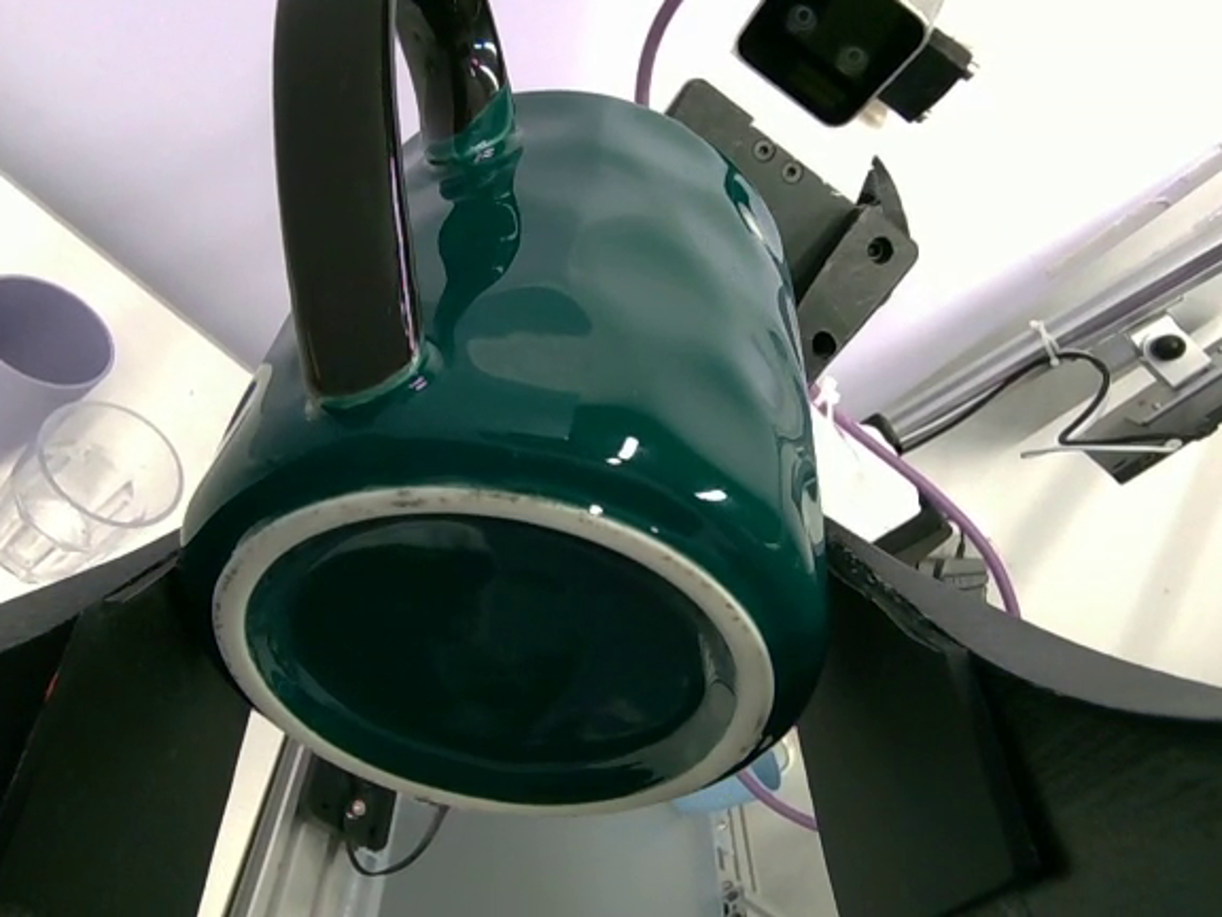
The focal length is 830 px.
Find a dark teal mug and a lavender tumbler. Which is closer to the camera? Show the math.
Dark teal mug: at (503, 557), depth ≈ 8.8 cm
Lavender tumbler: at (26, 349), depth ≈ 48.4 cm
Depths: 8.8 < 48.4
Closer: dark teal mug
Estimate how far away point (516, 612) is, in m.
0.095
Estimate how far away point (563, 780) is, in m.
0.113
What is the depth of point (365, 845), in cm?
54.3
